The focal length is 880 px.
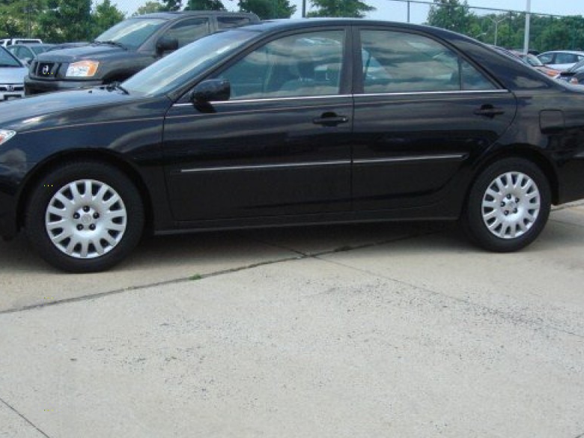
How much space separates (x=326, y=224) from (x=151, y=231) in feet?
4.82

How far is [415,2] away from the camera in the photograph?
2635 cm

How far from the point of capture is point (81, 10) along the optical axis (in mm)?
20936

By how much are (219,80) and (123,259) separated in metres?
1.33

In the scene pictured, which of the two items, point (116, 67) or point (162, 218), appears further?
point (116, 67)

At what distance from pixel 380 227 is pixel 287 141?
5.40 ft

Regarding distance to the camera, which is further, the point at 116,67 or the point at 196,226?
the point at 116,67

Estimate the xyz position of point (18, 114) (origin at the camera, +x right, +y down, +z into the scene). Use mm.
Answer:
(-1746, -664, 5576)

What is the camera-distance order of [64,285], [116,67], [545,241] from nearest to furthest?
[64,285], [545,241], [116,67]

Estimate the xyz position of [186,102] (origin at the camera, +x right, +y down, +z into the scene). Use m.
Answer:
(-0.69, -0.75, 5.68)

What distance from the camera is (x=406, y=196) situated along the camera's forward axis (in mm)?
6184

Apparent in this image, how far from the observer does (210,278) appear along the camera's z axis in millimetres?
5547

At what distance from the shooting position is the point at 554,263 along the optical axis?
6.26 metres

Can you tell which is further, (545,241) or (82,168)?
(545,241)

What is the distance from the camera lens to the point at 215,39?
6421mm

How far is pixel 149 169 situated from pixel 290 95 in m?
1.10

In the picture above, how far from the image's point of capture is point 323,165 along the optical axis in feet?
19.3

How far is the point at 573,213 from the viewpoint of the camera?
807 cm

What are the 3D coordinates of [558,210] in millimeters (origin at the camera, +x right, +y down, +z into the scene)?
(2457, -83, 8158)

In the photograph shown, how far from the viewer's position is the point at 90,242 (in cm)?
550

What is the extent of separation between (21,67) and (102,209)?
1108 cm

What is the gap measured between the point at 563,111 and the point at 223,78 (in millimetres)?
2553

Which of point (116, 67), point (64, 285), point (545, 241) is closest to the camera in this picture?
point (64, 285)
